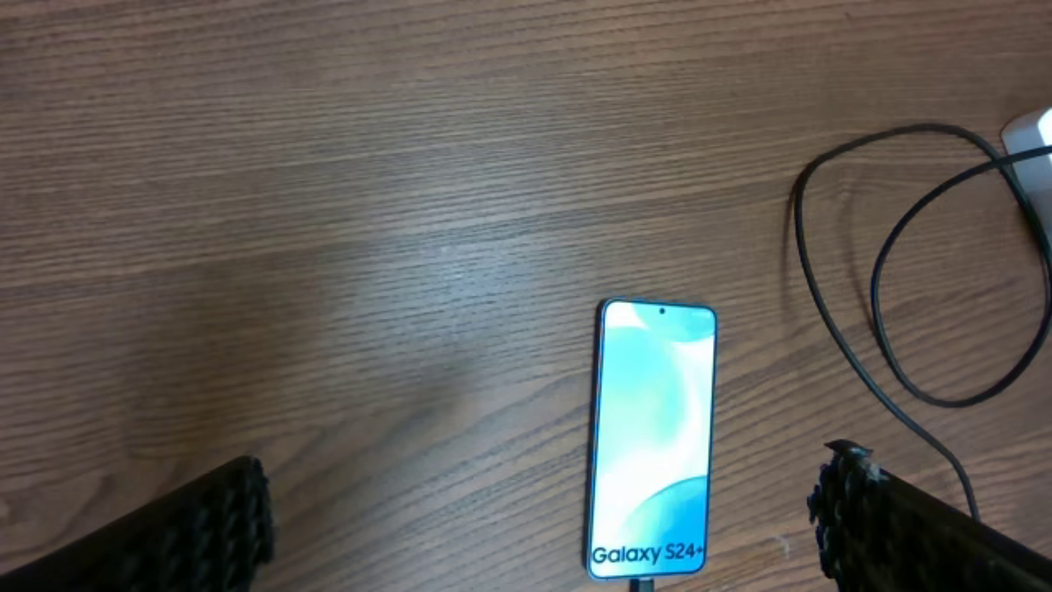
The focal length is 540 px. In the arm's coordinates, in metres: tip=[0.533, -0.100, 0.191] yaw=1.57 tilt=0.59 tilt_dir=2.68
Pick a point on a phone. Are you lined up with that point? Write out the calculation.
Phone: pixel (655, 347)
Where the gripper would land: (419, 381)
Gap right in the picture ≈ 0.133 m
Gap up in the picture ≈ 0.018 m
Picture right, in the arm's axes = (cos(yaw), sin(yaw)) = (cos(1.57), sin(1.57)) = (0.001, 1.000)
Picture up, in the arm's axes = (-sin(yaw), cos(yaw)) = (-1.000, 0.001)
Move = gap right × picture right + gap up × picture up = 0.133 × (0.001, 1.000) + 0.018 × (-1.000, 0.001) = (-0.018, 0.133) m
Goal = tip + move = (0.533, -0.100) + (-0.018, 0.133) = (0.515, 0.033) m
Length of the move = √((-0.018)² + 0.133²) = 0.134 m
Lined up (within 0.02 m)? 0.134 ≥ 0.02, so no
